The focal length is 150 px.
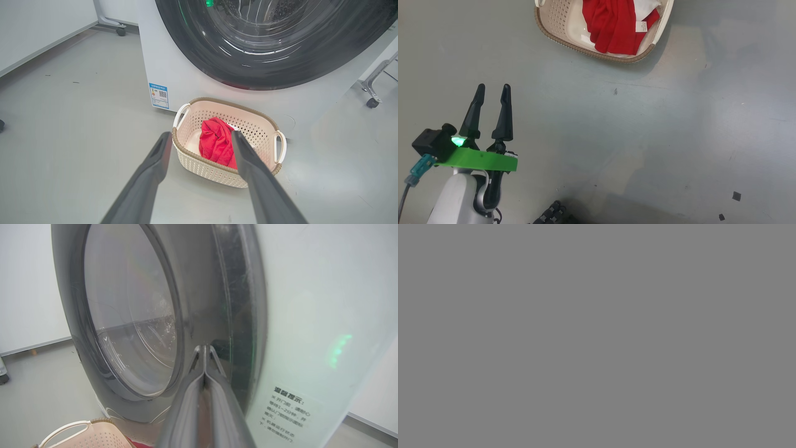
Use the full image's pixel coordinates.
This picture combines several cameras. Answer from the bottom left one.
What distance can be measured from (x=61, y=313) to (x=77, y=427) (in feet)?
2.50

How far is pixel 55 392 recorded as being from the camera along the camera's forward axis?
25.31 inches

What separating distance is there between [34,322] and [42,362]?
219mm

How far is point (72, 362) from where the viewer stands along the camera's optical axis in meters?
0.86

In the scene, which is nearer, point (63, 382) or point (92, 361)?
point (92, 361)

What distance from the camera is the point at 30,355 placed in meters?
0.78

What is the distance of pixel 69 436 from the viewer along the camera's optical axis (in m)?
0.36

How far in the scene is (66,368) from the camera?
807 mm

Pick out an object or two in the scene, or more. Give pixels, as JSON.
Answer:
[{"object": "text label", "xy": [287, 417]}]

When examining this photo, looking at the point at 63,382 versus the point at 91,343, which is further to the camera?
the point at 63,382

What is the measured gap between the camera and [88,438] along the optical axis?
37.6cm

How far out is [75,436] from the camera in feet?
1.16

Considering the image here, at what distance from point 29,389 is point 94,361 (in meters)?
0.60

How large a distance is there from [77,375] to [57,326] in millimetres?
317

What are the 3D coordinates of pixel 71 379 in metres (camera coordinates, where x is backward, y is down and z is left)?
(-0.724, 0.154, 0.614)

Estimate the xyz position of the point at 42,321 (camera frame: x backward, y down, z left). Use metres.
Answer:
(-0.767, -0.139, 0.818)

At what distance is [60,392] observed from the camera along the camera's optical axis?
64.2cm
